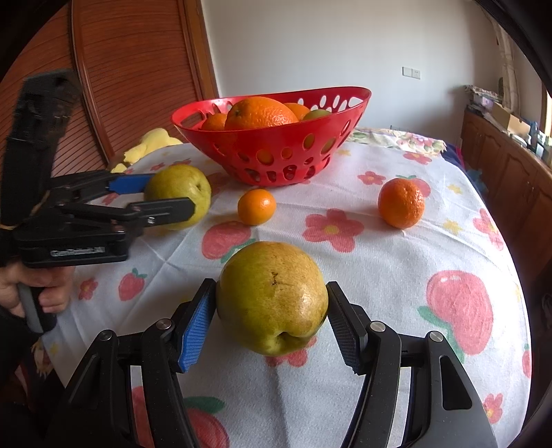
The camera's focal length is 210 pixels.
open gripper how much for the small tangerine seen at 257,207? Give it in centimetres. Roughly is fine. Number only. 4
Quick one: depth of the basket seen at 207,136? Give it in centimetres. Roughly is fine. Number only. 17
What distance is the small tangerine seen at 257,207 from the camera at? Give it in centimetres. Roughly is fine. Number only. 19
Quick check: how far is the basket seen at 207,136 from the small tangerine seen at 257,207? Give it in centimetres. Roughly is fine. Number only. 8
